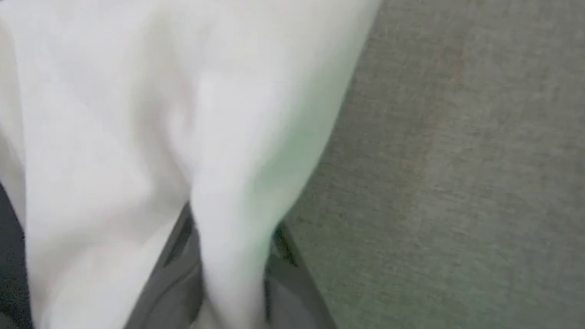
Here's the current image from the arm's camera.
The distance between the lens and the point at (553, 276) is 12.1 centimeters.
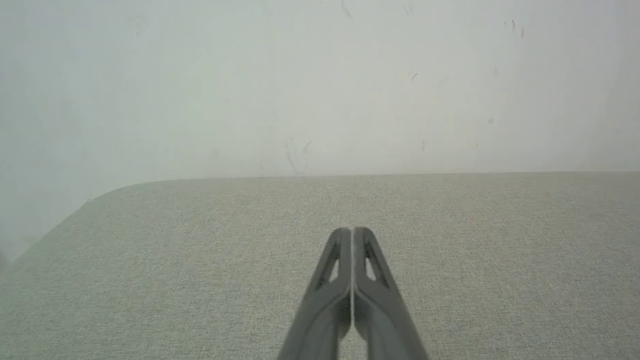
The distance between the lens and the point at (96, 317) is 29.4 centimeters.
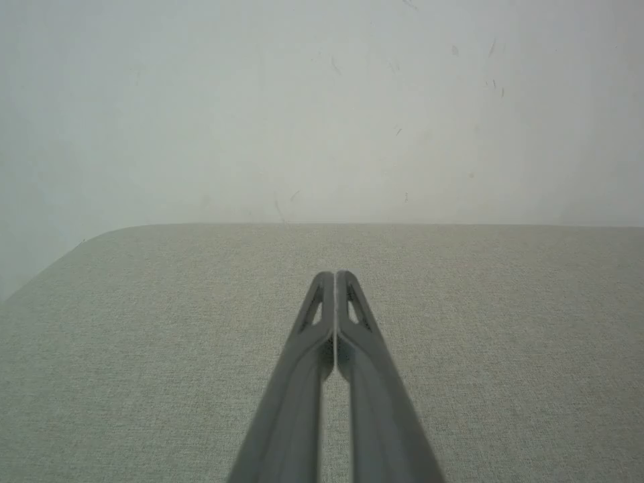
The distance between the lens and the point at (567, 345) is 25.7 centimeters.
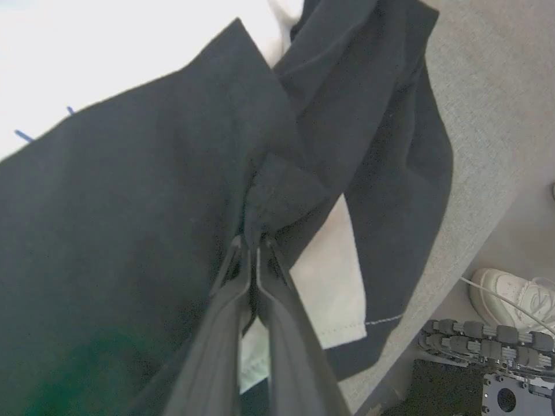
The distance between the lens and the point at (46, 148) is 10.2 centimeters.
